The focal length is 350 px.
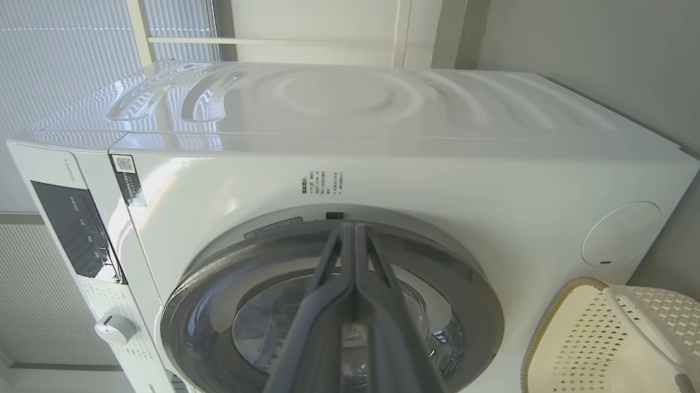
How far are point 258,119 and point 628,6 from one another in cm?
54.7

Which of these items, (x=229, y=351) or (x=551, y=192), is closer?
(x=551, y=192)

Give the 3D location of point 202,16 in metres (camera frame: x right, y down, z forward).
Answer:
(-0.422, -0.517, 0.940)

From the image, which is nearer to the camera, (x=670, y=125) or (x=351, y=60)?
(x=670, y=125)

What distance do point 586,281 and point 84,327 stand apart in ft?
6.412

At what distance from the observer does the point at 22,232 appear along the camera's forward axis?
1257mm

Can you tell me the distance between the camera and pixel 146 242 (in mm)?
401

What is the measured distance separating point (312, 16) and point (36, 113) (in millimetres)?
951

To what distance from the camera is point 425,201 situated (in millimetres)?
382

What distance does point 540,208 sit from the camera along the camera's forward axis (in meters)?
0.393

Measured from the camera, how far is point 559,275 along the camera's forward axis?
1.504 ft

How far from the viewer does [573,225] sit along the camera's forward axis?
41.0 cm

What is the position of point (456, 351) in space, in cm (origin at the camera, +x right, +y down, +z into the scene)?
(14.2, 20.7, 47.0)

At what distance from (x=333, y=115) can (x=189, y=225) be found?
0.216 m

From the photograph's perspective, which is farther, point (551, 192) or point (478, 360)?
point (478, 360)

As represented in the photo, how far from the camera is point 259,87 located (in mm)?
503

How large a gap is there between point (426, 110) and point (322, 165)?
0.618 feet

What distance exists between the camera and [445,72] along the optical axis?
0.627 metres

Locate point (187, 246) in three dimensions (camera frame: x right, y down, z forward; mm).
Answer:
(-193, 60, 406)

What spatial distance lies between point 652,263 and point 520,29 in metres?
0.536

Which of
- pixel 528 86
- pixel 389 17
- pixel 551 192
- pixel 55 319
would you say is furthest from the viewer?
pixel 55 319

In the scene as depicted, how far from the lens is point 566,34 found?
596 millimetres

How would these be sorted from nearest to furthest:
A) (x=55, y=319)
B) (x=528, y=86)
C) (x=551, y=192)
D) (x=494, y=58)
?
(x=551, y=192), (x=528, y=86), (x=494, y=58), (x=55, y=319)
